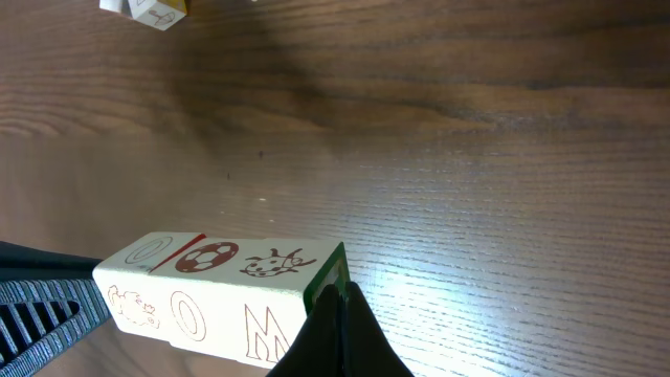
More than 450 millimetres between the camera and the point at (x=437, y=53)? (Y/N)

N

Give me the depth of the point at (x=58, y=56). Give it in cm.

about 37.1 centimetres

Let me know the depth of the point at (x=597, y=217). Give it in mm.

about 171 millimetres

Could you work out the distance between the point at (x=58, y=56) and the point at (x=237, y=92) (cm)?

about 26.1 centimetres

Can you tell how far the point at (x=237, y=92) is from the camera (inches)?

about 10.4 inches

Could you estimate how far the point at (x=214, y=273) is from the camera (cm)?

about 10.3 centimetres

